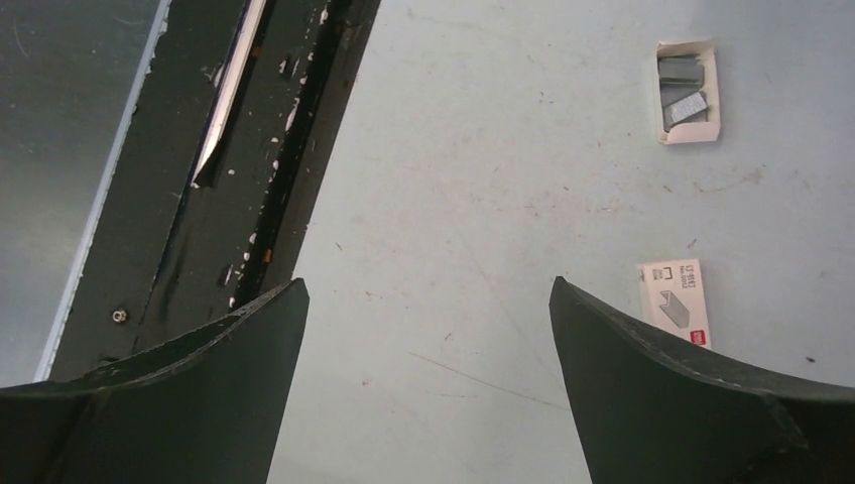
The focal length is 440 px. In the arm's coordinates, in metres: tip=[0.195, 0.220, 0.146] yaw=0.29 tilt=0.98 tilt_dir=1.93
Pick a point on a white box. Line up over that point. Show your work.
White box: at (668, 279)
Going straight down, the gripper lands at: (449, 284)
Error right in the image ≈ 0.129 m
Error up in the image ≈ 0.003 m
Image right, in the arm's axes = (cos(yaw), sin(yaw)) = (cos(0.29), sin(0.29)) = (0.958, 0.286)
Image up, in the arm's axes = (-sin(yaw), cos(yaw)) = (-0.286, 0.958)
Move = error right × image right + error up × image up = 0.129 × (0.958, 0.286) + 0.003 × (-0.286, 0.958) = (0.123, 0.040) m
Goal = tip + move = (0.195, 0.220) + (0.123, 0.040) = (0.318, 0.260) m
Distance to move = √(0.123² + 0.040²) = 0.129 m
Already lined up (within 0.02 m)? 0.129 ≥ 0.02, so no
